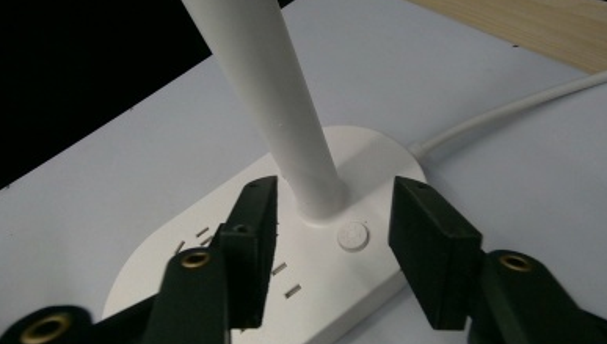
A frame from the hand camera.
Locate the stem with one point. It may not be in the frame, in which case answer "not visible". (283, 99)
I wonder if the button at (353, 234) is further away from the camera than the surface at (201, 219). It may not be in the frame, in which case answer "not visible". No
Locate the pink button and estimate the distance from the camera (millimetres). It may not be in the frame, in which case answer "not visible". not visible
